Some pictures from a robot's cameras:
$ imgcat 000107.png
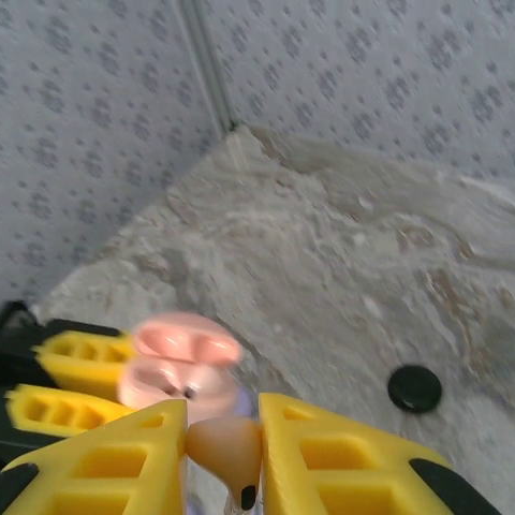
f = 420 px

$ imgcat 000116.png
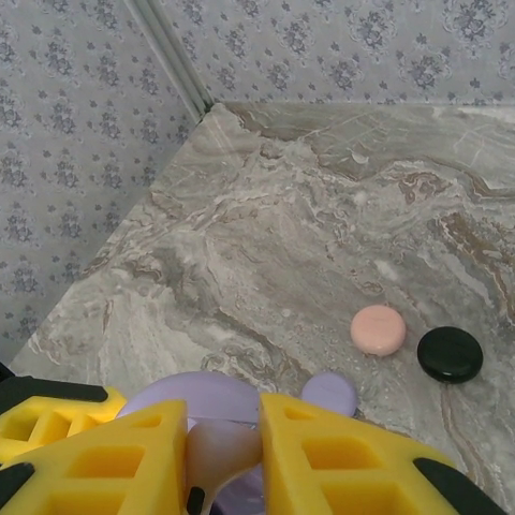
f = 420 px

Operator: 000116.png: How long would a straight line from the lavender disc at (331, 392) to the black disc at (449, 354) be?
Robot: about 4.1 inches
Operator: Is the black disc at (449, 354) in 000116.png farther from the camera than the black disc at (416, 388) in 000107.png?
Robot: nope
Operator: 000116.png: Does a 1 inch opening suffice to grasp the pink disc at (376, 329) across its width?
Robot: nope
